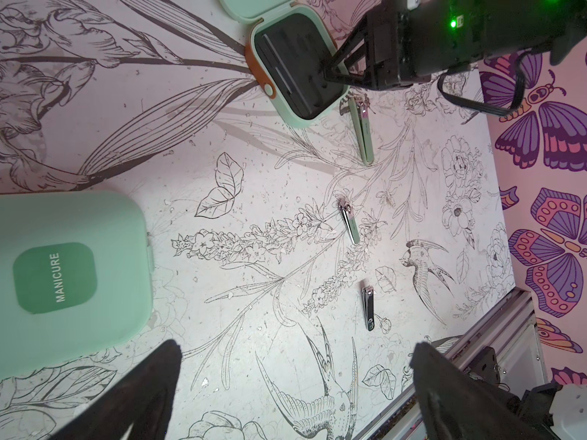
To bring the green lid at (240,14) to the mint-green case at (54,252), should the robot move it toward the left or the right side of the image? left
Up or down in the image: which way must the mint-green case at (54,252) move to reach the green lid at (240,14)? up
